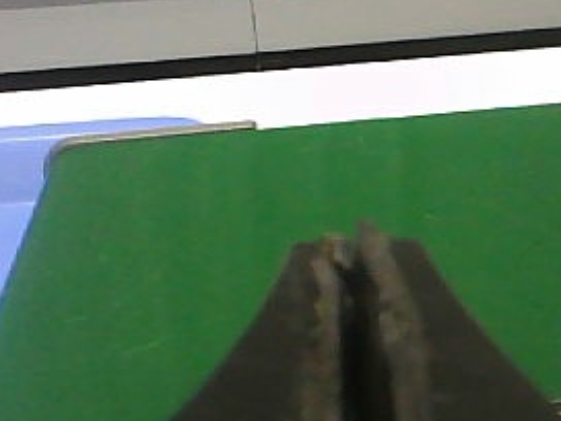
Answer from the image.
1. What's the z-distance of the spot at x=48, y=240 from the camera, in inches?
13.3 in
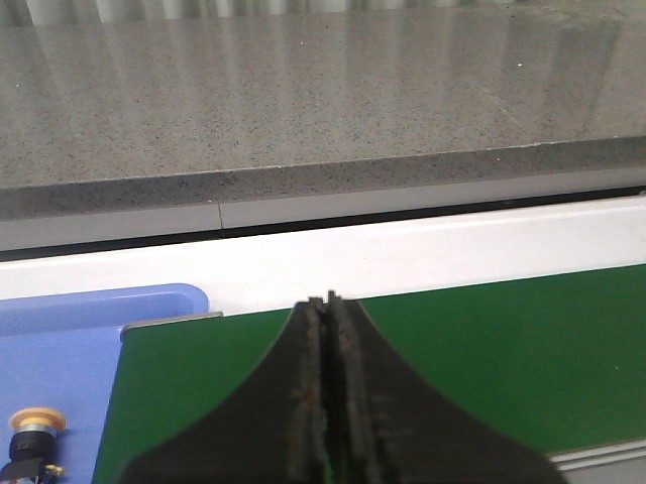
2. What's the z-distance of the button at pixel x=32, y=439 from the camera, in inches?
14.0 in
